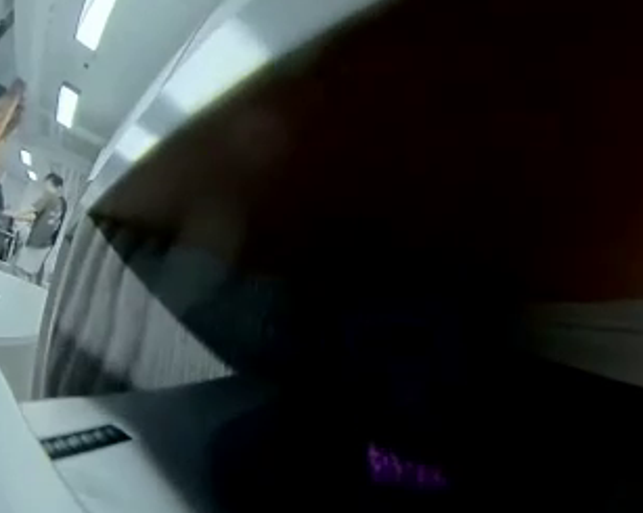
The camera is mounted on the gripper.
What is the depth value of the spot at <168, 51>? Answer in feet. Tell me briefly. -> 7.0 ft.
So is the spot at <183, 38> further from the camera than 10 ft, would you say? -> No.
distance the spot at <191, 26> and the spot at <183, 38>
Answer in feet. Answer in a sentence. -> My estimate is 0.5 ft.
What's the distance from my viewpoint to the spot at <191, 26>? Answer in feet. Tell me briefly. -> Approximately 6.0 ft.
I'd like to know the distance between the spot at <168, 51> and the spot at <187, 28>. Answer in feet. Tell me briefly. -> Somewhere around 1.2 ft.
